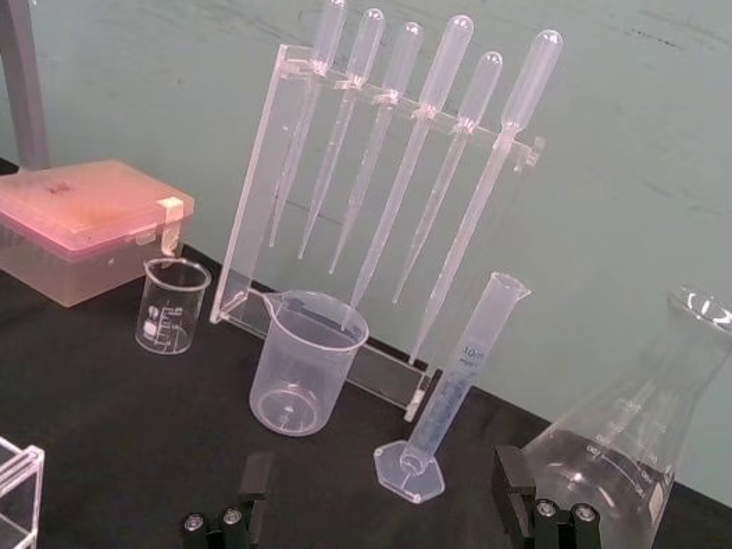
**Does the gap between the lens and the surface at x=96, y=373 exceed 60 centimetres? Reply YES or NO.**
NO

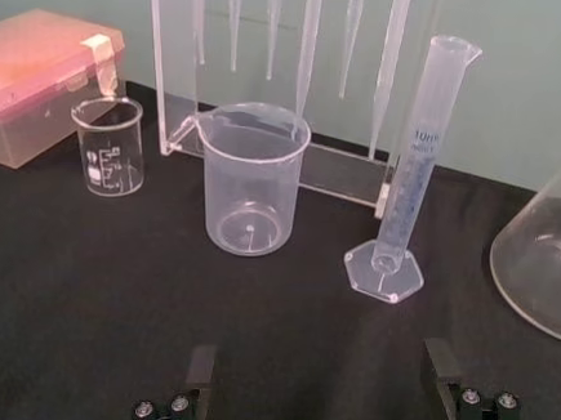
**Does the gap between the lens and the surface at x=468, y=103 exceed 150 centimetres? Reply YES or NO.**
NO

